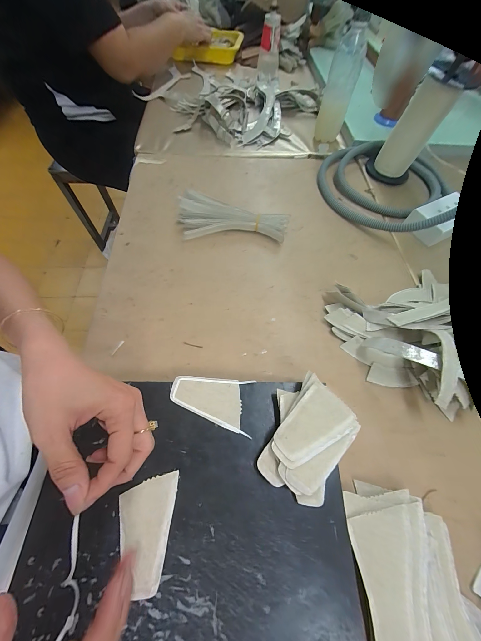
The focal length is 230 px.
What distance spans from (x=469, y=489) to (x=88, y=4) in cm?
114.0

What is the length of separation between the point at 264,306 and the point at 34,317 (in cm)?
27.8

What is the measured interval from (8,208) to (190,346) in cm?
186.8

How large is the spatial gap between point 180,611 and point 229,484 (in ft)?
0.321

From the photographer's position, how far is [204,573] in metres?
0.206

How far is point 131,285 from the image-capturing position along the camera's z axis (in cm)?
37.6

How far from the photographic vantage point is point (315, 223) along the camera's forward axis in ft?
1.488

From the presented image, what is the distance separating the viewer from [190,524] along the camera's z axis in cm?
22.2

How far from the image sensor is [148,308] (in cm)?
35.7

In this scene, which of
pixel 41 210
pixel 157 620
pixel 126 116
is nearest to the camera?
pixel 157 620

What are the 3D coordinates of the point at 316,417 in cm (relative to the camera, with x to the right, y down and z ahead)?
(8.1, 10.3, 24.6)

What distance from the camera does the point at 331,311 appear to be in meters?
0.354

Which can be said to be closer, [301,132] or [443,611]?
[443,611]

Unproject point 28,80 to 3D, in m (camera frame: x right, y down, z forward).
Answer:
(-0.550, -0.622, 0.602)

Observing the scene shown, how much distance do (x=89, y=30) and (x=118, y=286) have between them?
0.685 meters

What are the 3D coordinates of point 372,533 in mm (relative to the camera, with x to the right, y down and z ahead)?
(131, 212, 228)

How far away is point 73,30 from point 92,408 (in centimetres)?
91.4

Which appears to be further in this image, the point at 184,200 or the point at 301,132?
the point at 301,132

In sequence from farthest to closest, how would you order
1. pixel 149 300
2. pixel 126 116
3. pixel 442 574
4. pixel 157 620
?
pixel 126 116 → pixel 149 300 → pixel 442 574 → pixel 157 620

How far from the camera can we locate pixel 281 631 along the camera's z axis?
7.57 inches

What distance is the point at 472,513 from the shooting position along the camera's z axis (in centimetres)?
25.3

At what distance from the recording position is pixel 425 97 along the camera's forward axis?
40.7 centimetres

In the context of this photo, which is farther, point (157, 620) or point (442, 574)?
point (442, 574)
